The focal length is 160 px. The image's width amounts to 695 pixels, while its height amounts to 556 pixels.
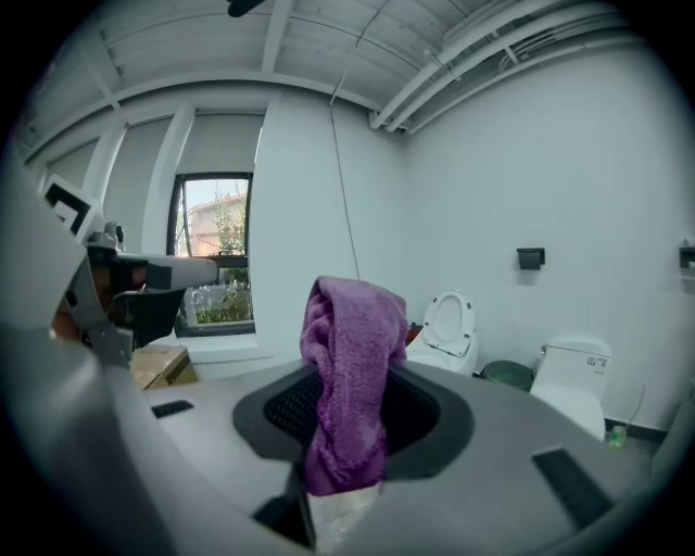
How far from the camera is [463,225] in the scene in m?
1.167

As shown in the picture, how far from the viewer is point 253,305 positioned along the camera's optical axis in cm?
103.4

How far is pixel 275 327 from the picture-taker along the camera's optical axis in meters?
1.104

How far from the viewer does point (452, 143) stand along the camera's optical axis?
1.114m

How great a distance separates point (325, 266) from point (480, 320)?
4.260ft

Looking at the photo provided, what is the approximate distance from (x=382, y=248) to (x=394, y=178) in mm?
795

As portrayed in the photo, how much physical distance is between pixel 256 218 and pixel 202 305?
0.975 metres

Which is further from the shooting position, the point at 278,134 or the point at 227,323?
the point at 227,323

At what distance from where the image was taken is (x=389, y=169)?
5.031 feet

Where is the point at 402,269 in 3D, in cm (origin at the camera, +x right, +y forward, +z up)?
(50.3, 163.4, 6.7)

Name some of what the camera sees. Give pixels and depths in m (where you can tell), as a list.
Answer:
- open-lid white toilet (447, 327): 0.996 m
- closed-lid toilet (575, 380)
- purple cloth (348, 380): 0.079 m

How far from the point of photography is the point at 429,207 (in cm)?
144.5

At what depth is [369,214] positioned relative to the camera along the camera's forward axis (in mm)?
1436

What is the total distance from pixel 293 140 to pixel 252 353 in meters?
1.713

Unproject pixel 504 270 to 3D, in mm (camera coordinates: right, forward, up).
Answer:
(1061, 909, 38)

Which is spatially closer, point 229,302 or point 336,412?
point 336,412

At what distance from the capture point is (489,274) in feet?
3.316
